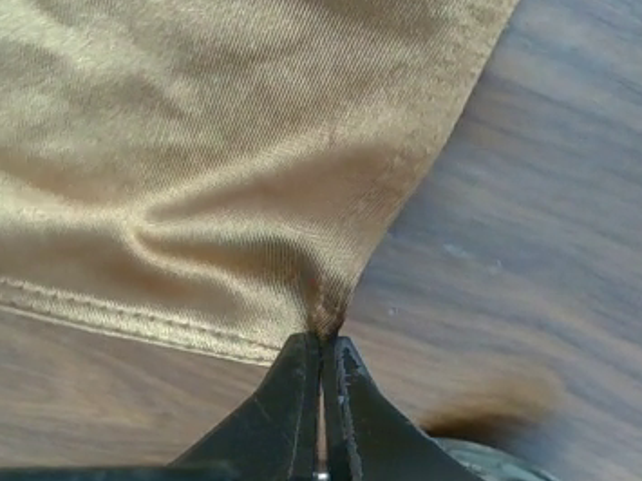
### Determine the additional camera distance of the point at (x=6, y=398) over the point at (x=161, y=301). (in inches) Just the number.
1.6

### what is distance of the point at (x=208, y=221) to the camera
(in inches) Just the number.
6.0

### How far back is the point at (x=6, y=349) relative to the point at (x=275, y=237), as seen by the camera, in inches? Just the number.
1.6

